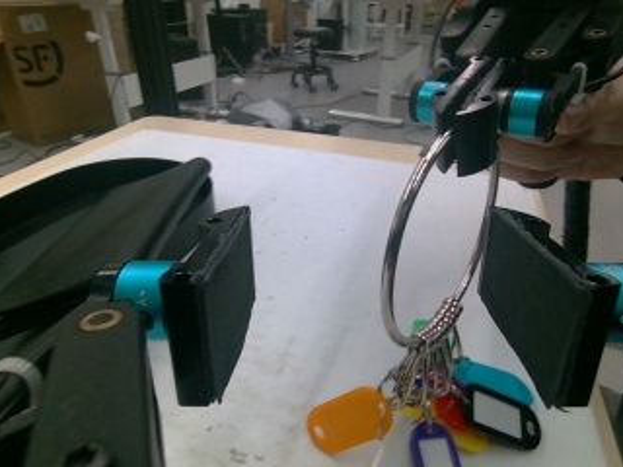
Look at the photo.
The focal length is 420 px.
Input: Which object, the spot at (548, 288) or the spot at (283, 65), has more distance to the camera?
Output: The spot at (283, 65)
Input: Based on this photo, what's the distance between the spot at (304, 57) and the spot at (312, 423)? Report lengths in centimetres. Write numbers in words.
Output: Four hundred forty-eight centimetres
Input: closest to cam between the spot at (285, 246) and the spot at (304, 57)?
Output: The spot at (285, 246)
